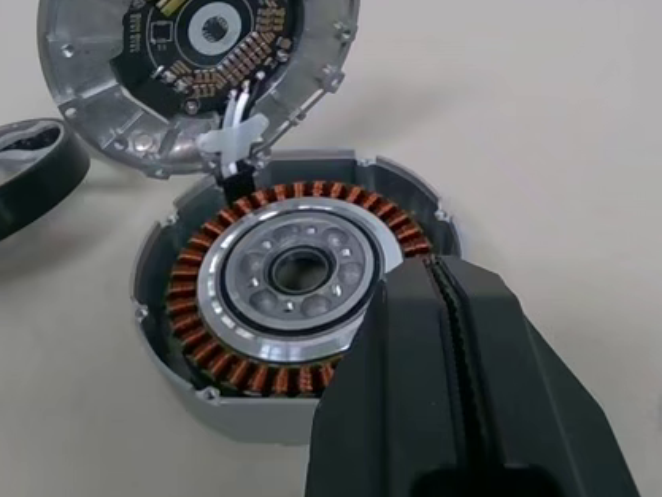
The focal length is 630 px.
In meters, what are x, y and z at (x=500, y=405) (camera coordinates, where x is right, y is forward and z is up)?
(0.017, 0.064, -0.016)

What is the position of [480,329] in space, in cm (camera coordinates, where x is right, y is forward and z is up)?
(1.7, 7.1, -0.9)

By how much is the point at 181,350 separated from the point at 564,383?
0.395 ft

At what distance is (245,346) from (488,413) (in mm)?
104

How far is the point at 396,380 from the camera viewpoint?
0.07 metres

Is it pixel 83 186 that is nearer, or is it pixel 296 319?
pixel 296 319

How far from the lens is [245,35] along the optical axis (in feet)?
0.58

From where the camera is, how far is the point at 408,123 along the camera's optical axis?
0.23 meters

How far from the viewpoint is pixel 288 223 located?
0.611 ft

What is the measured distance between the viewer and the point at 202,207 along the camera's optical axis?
0.20 m

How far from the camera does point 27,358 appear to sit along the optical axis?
0.19m

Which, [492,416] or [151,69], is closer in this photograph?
[492,416]

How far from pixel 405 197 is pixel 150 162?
3.00 inches

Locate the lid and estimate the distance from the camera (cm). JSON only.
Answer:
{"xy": [197, 11], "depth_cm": 16.5}

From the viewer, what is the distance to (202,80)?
0.589ft

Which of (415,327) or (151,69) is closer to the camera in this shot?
(415,327)

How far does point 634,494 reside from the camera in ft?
0.20

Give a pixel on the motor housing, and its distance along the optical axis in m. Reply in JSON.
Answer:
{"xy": [277, 291], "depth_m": 0.171}

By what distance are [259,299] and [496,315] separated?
0.342 feet
